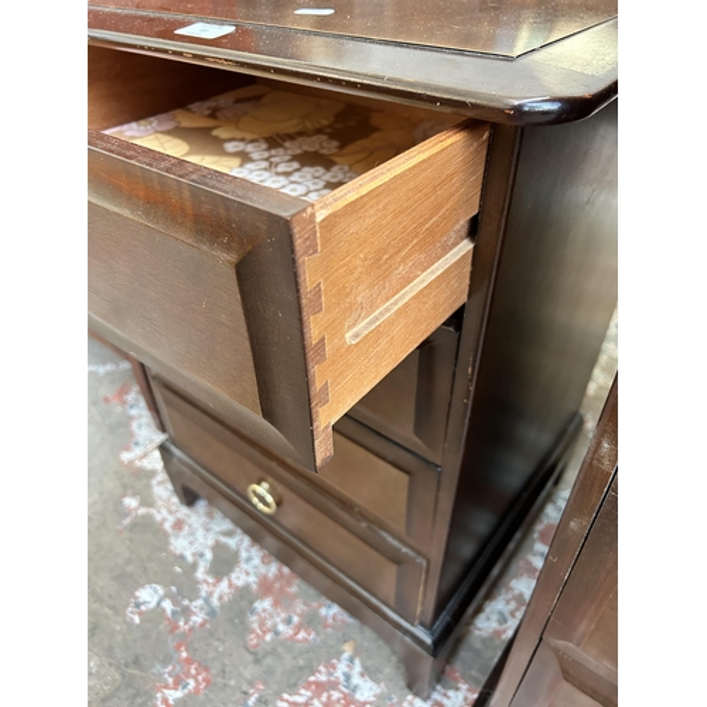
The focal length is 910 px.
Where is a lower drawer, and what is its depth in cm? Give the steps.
Pixel: (297, 506)
Edges: (153, 385), (419, 597)
Span in pixels = √((419 - 153)² + (597 - 385)²) = 340 px
Actual span ≈ 48.8 cm
Distance = focal length · actual span / span in pixels = 910 · 48.8 / 340 = 130.6 cm
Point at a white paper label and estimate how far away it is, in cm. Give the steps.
Pixel: (205, 30)
Edges: (174, 31), (235, 28)
Span in pixels = √((235 - 174)² + (31 - 28)²) = 61 px
Actual span ≈ 6.1 cm
Distance = focal length · actual span / span in pixels = 910 · 6.1 / 61 = 91.0 cm
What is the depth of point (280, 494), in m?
1.309
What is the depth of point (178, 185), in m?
0.700
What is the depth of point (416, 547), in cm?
115.9
